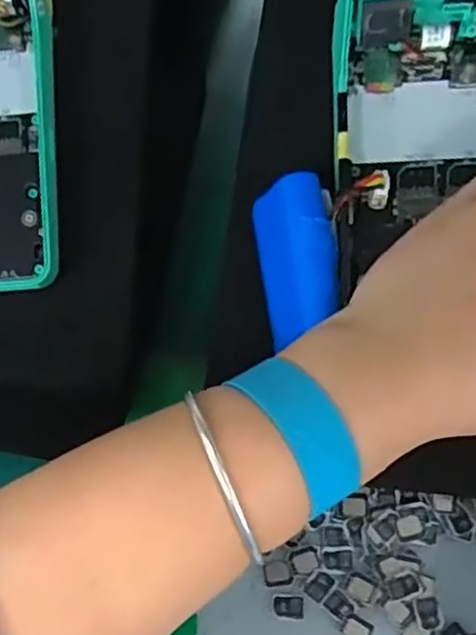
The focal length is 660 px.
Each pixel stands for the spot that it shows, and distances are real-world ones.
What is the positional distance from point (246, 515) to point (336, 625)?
12.8cm

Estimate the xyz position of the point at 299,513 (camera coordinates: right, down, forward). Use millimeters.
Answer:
(21, 66, 214)

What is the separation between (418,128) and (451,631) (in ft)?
0.728

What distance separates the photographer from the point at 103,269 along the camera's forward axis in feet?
1.068

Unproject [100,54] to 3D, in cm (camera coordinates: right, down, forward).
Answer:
(-6.6, -12.1, 33.9)

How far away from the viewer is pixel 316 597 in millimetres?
300

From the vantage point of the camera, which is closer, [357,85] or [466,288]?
[466,288]

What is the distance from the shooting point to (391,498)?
1.051 ft

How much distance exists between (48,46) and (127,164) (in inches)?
2.45

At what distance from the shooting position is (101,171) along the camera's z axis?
1.080 feet

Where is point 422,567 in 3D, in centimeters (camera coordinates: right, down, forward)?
(8.8, 11.9, 30.6)

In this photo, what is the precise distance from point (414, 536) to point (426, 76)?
0.202 metres

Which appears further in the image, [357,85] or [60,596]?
[357,85]

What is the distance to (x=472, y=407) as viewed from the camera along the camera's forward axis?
0.232 metres

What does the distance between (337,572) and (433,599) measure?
0.148ft

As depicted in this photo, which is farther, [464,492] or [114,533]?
[464,492]

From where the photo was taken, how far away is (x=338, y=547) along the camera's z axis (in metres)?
0.311

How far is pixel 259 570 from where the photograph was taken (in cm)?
30.8

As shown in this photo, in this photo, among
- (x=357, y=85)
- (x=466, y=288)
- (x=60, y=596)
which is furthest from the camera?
(x=357, y=85)

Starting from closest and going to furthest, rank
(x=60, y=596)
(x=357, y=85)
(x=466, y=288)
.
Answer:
(x=60, y=596) < (x=466, y=288) < (x=357, y=85)

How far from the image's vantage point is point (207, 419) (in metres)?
0.209

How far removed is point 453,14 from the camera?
289 millimetres

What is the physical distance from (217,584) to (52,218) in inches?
7.21
